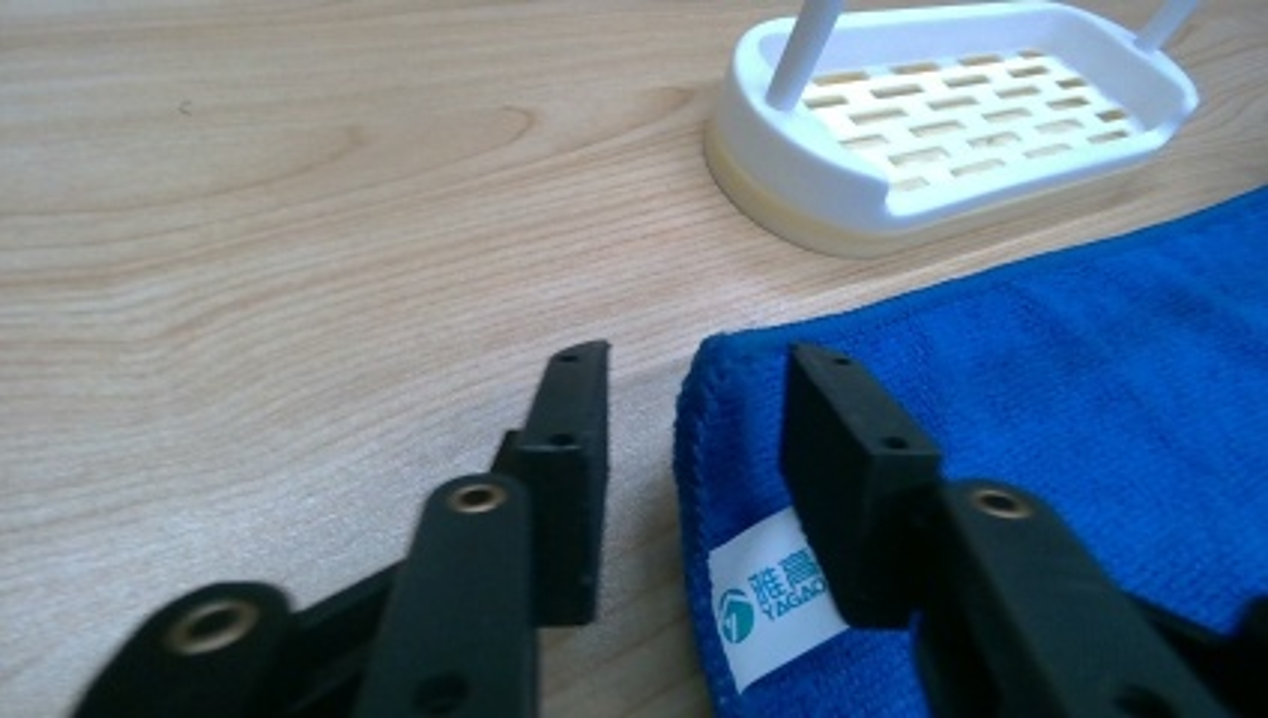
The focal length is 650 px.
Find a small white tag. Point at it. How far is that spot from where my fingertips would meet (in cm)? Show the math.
Where the fingertips would meet: pixel (689, 402), depth ≈ 11.4 cm
Small white tag: pixel (770, 599), depth ≈ 8.7 cm
Ahead = object depth - fingertip depth = 8.7 - 11.4 = -2.7 cm
Right of the fingertips ≈ 0.9 cm
Down from the fingertips ≈ 2.5 cm
Total distance = √(ahead² + right² + down²) = √((-2.7)² + 0.9² + 2.5²) = 3.8 cm
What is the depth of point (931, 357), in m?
0.142
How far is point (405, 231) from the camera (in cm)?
14.1
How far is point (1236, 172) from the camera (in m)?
0.239
